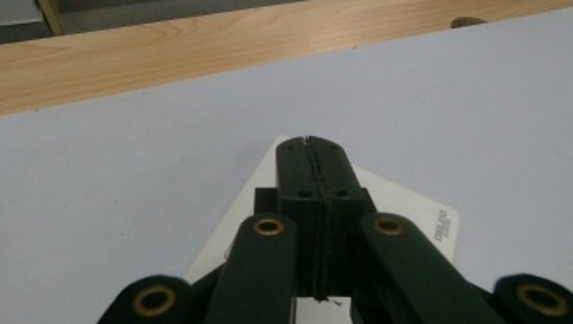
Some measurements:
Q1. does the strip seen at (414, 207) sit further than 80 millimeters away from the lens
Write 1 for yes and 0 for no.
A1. 1

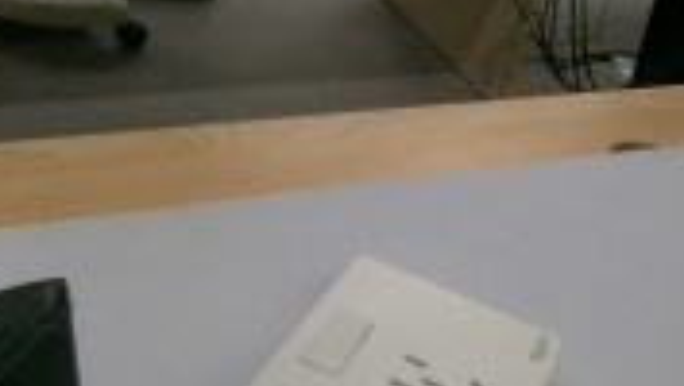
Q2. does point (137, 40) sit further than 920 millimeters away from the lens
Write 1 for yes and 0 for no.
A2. 1

